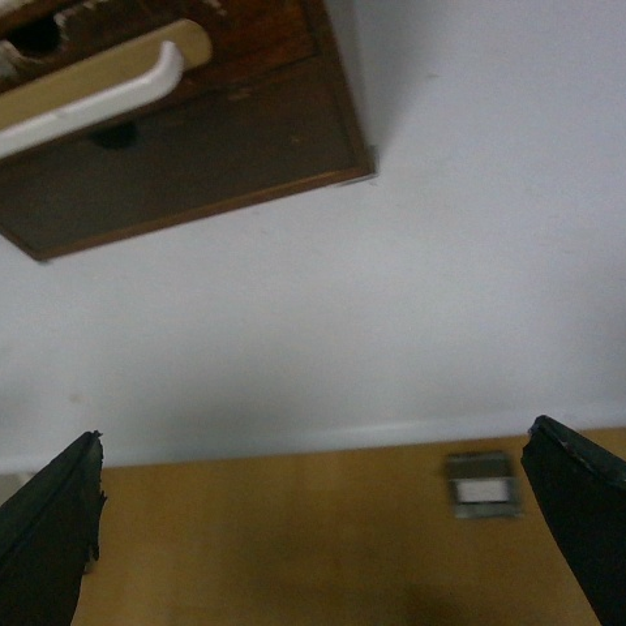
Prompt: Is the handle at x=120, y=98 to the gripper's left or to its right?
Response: left

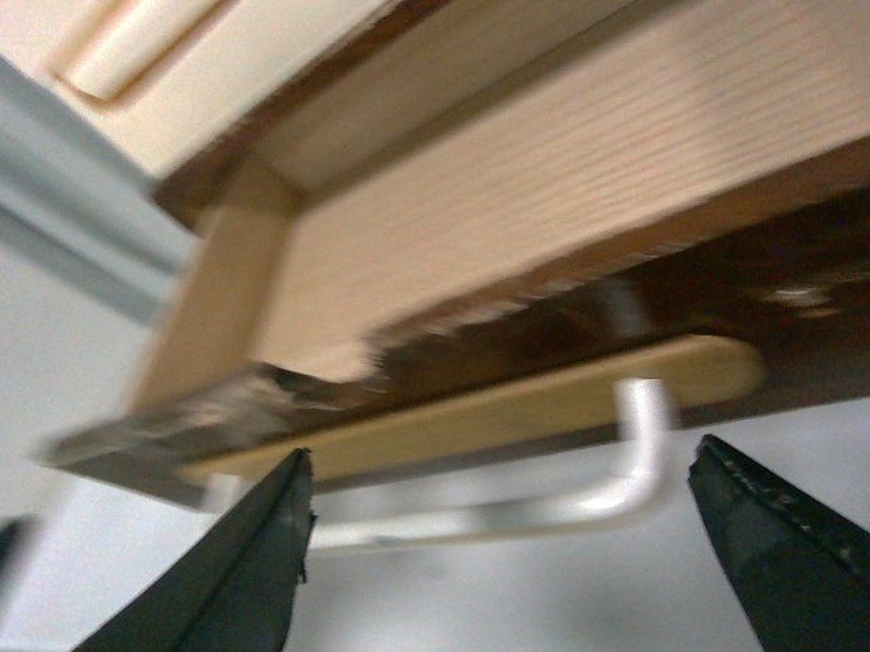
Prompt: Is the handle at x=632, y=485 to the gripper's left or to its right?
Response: right

